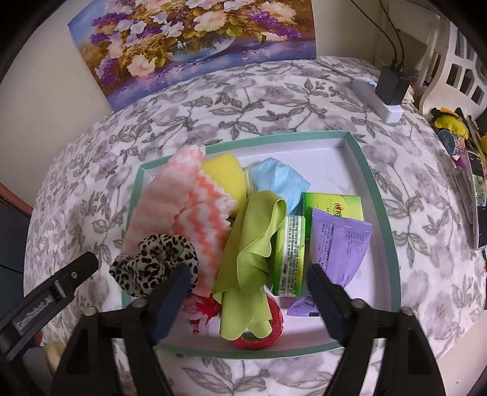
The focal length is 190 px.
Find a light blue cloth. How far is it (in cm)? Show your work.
Position in the image: (271, 175)
Edges: (245, 169), (301, 197)
Size in pixels = sqrt((301 - 245)^2 + (197 - 169)^2) = 63 px
Physical size ≈ 6.6 cm
Depth = focal length * physical size / size in pixels = 190 * 6.6 / 63 = 19.9 cm
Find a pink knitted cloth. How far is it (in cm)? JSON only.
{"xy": [181, 201], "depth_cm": 16.4}
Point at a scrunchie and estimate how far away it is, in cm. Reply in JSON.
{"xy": [137, 275], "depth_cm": 11.5}
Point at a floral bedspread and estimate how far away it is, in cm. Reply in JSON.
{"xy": [156, 131], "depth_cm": 30.1}
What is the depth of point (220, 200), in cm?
14.9
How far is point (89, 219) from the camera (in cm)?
25.7
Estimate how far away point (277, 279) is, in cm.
13.2
